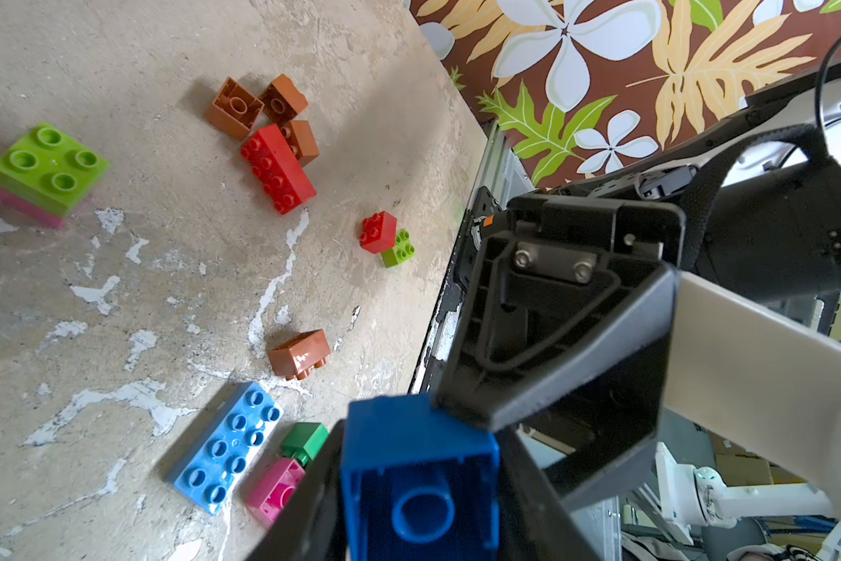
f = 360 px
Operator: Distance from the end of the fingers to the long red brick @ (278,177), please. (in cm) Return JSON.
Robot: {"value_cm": 24.8}
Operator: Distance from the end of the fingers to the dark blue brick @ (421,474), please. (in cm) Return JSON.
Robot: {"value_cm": 2.0}
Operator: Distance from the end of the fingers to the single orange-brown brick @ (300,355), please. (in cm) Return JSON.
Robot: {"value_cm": 19.2}
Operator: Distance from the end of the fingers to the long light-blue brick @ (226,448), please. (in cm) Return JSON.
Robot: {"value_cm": 18.6}
